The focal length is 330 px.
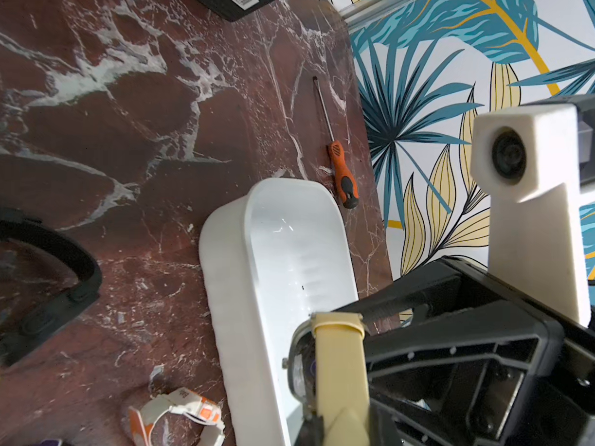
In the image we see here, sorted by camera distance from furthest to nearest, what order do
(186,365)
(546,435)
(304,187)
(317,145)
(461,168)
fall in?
(461,168), (317,145), (304,187), (186,365), (546,435)

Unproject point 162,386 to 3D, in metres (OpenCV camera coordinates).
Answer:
(-0.090, 0.106, 0.235)

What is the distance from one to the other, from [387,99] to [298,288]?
1.710 ft

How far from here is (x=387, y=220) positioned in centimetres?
73.8

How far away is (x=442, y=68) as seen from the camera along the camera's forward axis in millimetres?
660

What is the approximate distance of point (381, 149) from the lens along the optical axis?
740 millimetres

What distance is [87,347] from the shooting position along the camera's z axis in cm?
20.6

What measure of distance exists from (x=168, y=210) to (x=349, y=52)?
1.934 ft

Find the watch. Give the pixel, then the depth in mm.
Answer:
(338, 367), 96 mm

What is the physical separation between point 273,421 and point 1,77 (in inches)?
9.73

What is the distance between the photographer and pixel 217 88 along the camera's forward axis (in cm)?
34.0

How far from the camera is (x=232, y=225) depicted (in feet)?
0.813

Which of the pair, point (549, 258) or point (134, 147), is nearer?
point (549, 258)

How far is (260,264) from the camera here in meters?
0.335

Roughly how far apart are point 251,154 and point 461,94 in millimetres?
509

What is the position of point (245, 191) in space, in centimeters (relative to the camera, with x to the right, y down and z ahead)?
(-5.0, -2.9, 34.4)

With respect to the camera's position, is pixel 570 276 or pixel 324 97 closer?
pixel 570 276

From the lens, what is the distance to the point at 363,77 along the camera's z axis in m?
0.758
